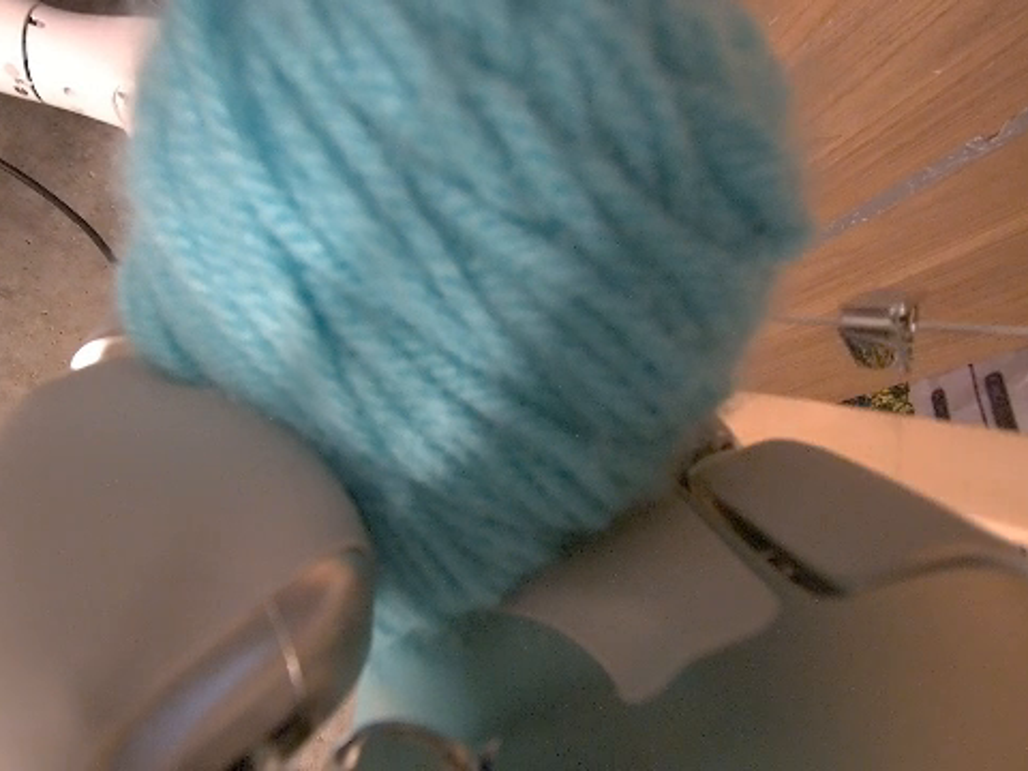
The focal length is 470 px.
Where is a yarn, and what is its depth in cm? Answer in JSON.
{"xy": [472, 221], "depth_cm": 5.5}
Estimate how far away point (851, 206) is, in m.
0.421
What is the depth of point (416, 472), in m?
0.061
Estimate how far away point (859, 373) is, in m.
0.578
